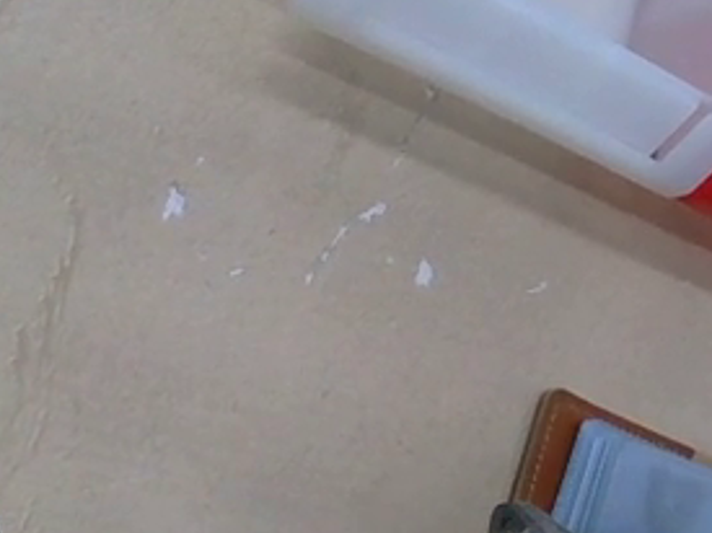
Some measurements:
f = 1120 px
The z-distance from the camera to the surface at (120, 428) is 10in.
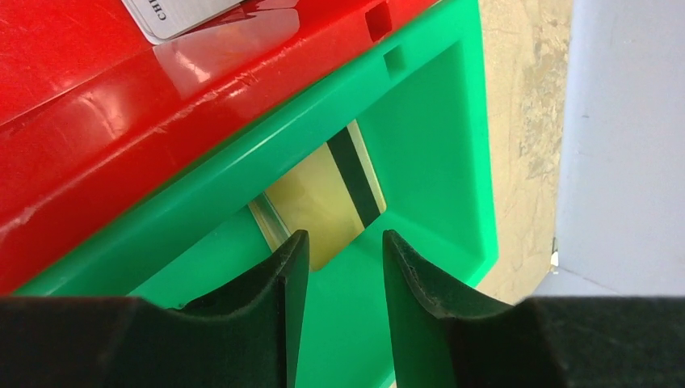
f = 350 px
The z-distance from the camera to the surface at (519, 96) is 11in.
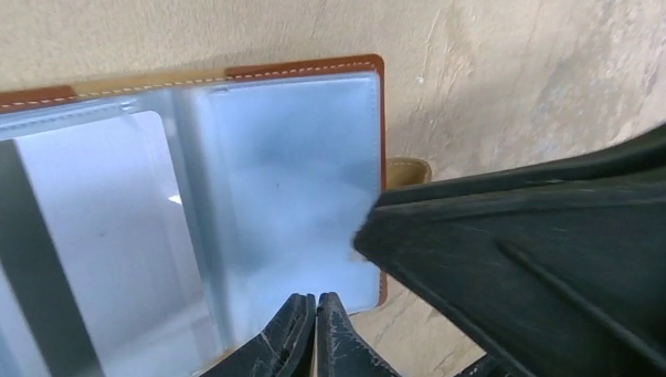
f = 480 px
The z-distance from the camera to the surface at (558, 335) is 4in.
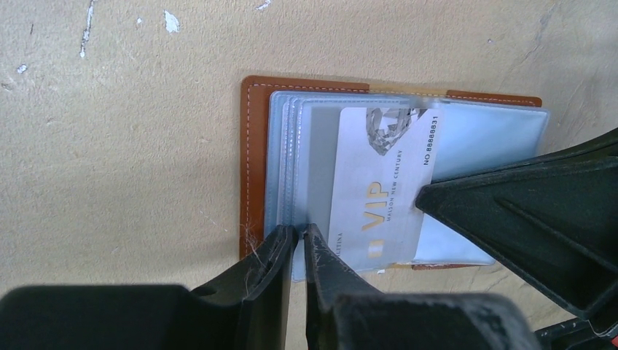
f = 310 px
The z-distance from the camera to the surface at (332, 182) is 6in.
